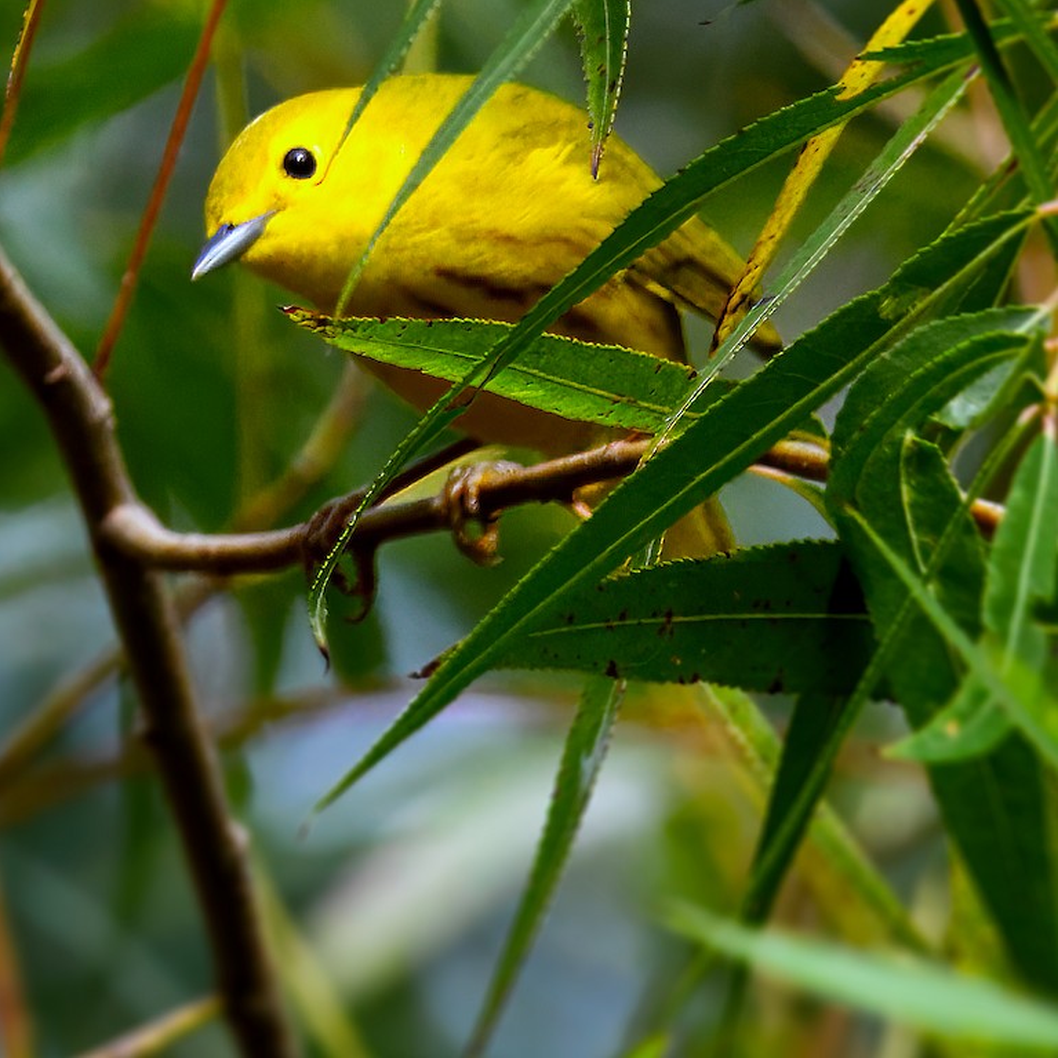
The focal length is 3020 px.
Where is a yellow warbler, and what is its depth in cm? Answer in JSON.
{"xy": [457, 229], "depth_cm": 54.4}
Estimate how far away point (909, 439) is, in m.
0.366
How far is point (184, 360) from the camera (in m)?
0.654
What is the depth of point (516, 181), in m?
0.549
